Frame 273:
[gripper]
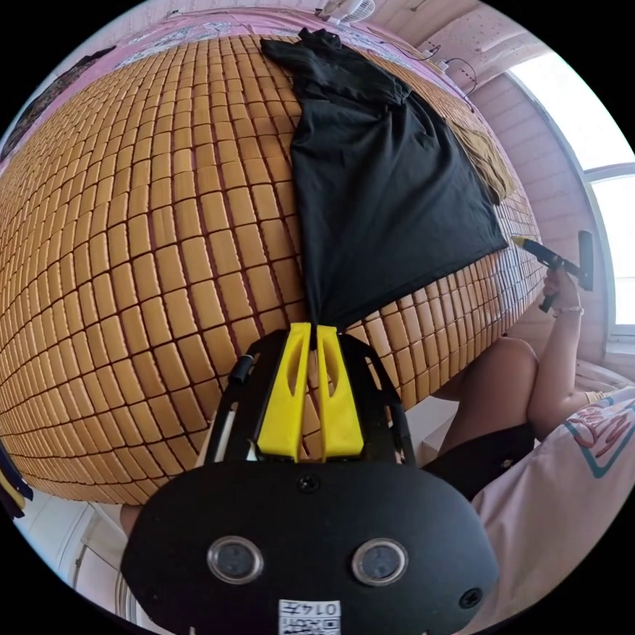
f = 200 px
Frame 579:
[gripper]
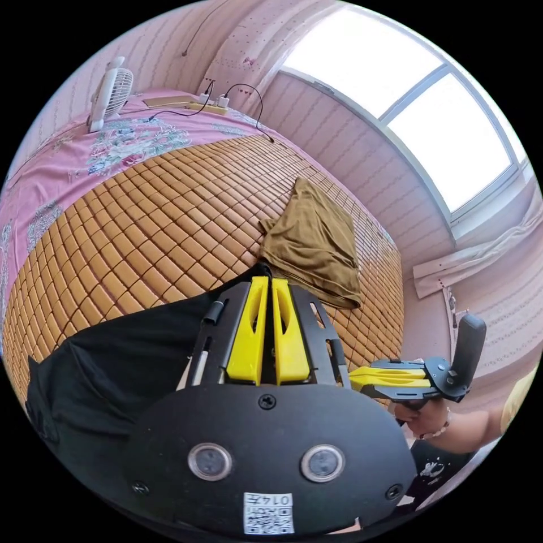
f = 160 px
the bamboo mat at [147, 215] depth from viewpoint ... 20.8 cm
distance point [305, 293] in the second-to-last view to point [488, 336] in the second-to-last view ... 35.7 cm
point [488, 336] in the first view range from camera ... 30.2 cm
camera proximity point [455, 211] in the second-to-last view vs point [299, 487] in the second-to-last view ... Point [299, 487] in the second-to-last view
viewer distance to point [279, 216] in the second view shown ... 34.3 cm
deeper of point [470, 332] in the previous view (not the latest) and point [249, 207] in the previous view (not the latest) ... Point [470, 332] in the previous view (not the latest)
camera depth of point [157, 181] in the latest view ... 23.6 cm
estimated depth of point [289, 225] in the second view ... 31.9 cm
